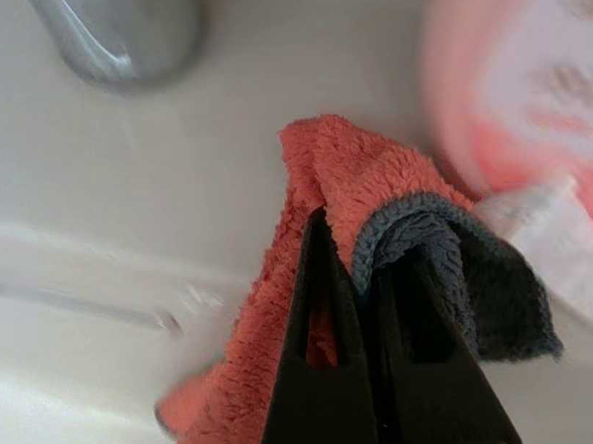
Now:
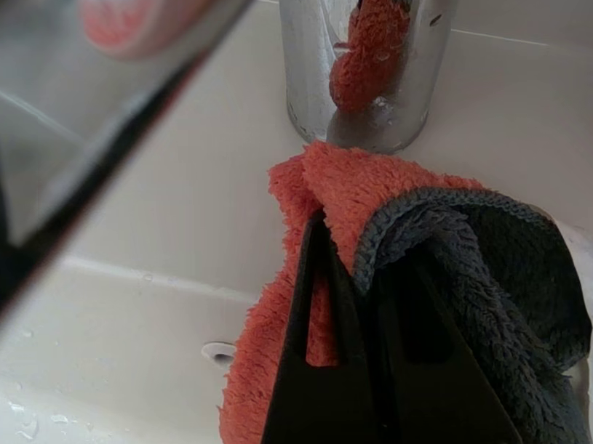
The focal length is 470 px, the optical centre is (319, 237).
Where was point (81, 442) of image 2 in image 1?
out of view
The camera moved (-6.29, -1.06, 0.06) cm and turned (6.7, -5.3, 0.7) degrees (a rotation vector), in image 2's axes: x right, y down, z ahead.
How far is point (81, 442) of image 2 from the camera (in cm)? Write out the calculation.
In image 1: out of view, so can't triangulate
Depth ≈ 22.9 cm
